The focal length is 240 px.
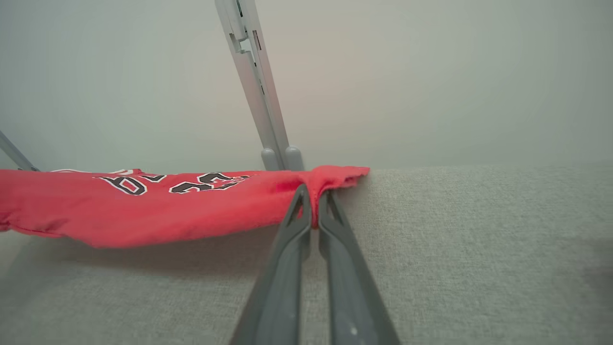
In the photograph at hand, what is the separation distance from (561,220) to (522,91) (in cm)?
37.3

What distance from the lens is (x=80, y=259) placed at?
0.23m

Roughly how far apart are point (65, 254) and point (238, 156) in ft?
1.43

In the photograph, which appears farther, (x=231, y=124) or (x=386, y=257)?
(x=231, y=124)

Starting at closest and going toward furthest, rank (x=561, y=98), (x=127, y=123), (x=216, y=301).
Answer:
(x=216, y=301) → (x=561, y=98) → (x=127, y=123)

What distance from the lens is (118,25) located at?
0.50 metres

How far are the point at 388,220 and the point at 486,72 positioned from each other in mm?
406

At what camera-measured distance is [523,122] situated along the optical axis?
0.46 metres

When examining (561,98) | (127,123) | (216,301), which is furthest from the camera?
(127,123)

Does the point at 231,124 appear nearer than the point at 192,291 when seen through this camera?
No

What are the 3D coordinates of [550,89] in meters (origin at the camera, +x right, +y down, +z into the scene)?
(0.464, -0.150, 0.422)

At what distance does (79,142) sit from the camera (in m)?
0.74

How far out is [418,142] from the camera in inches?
20.72

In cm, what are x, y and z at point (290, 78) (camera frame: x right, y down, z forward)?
(-2.9, -19.4, 50.2)

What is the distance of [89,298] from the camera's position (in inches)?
7.63

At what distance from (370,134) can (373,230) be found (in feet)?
1.22

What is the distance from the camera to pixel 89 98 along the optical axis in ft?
2.08

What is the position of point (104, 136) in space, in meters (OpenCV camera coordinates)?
(-0.609, -0.100, 0.707)

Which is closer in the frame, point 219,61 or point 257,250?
point 257,250

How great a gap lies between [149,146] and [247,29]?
0.47m

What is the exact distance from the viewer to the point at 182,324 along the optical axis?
16.4cm

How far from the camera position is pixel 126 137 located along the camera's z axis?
69.2cm

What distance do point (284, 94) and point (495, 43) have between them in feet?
1.33
